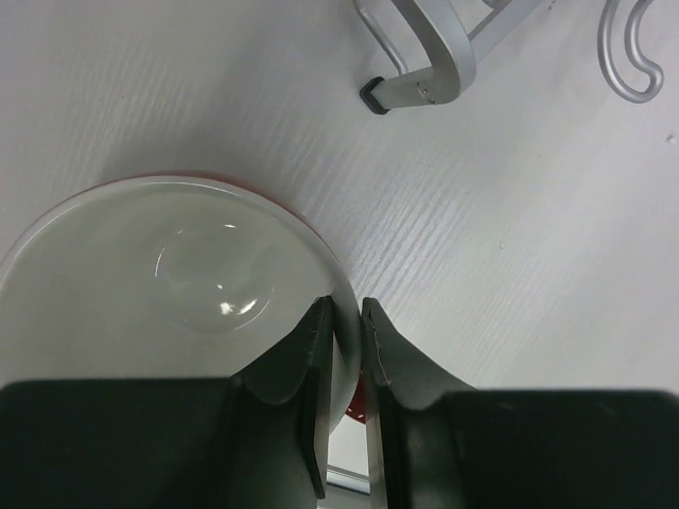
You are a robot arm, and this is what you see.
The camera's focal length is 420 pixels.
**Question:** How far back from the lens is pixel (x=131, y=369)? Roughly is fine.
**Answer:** around 7 in

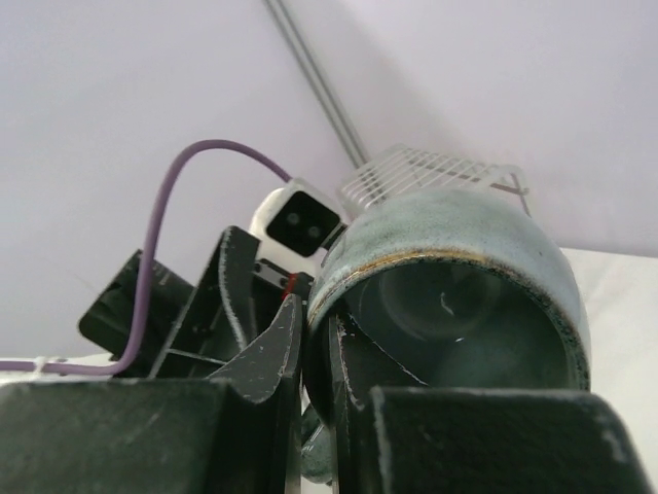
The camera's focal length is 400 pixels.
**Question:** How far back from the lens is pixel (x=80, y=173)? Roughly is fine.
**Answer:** around 25 in

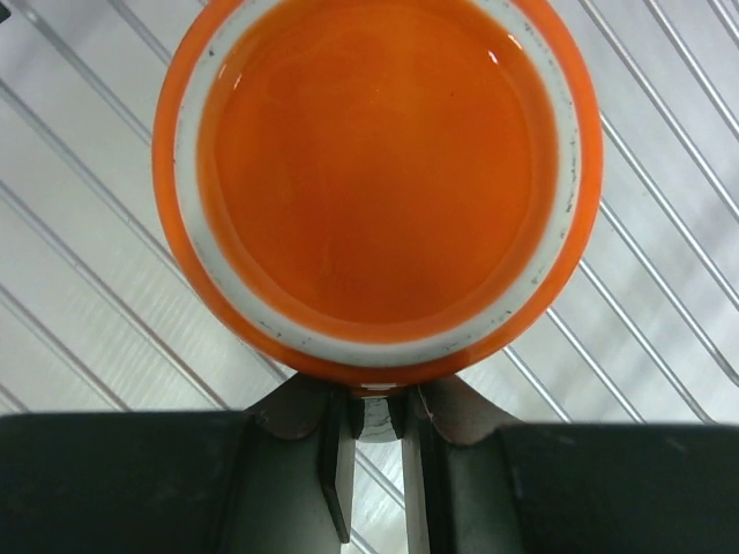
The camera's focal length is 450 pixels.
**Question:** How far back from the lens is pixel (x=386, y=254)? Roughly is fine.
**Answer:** around 4 in

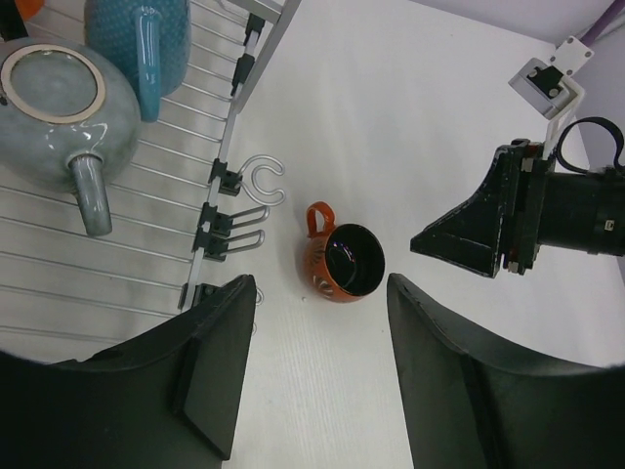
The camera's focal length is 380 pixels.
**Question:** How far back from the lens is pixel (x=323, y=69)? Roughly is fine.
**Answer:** around 19 in

